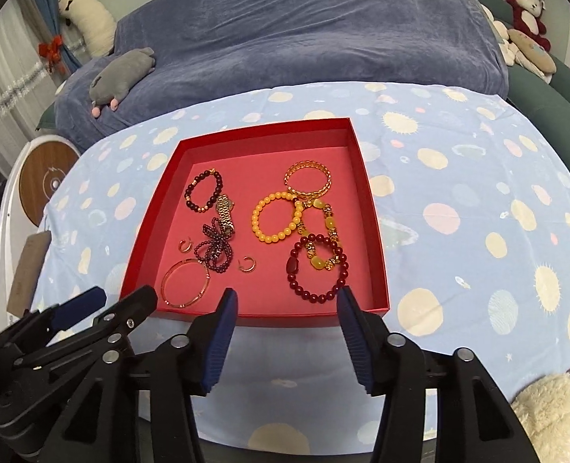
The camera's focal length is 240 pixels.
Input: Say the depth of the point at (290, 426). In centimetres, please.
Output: ~15.5cm
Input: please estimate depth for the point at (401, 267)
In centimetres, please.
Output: ~21.6cm
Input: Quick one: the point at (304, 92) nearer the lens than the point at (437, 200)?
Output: no
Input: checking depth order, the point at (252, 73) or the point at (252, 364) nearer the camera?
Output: the point at (252, 364)
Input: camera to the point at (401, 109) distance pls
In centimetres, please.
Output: ~36.2cm
